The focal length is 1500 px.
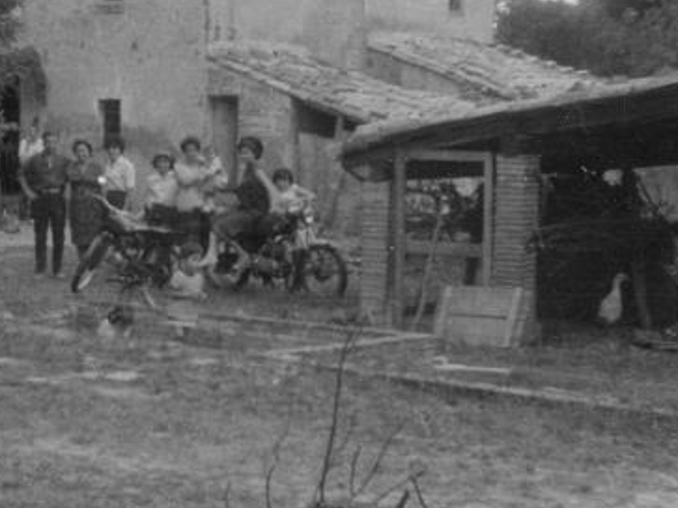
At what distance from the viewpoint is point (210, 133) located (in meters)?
27.6

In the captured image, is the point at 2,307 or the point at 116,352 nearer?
the point at 116,352

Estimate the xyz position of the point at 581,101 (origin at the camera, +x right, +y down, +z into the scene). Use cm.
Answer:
(193, -122, 1223)

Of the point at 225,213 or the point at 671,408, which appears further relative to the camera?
the point at 225,213

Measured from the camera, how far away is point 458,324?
517 inches

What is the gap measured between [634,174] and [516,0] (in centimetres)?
2384

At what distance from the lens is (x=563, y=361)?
1207cm

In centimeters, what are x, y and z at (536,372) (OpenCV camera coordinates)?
(141, 85, 1101)

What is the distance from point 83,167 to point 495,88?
43.2 ft

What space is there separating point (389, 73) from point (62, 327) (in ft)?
56.5

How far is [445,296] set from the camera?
43.5ft

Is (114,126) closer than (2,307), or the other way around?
(2,307)

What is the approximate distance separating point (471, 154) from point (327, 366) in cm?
339

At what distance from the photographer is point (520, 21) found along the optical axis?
38.8m

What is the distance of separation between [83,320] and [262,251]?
3929mm

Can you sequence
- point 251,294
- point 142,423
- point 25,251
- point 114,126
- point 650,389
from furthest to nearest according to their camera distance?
1. point 114,126
2. point 25,251
3. point 251,294
4. point 650,389
5. point 142,423

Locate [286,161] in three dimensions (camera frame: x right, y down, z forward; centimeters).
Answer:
(-90, -159, 2594)

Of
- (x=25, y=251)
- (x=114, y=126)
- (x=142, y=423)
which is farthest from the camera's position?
(x=114, y=126)

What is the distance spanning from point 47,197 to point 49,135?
0.90 metres

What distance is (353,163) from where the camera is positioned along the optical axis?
14.1 m

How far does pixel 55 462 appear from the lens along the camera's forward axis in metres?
7.66

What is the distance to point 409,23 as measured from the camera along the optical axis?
3120 cm

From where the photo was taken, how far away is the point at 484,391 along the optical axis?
10018 millimetres
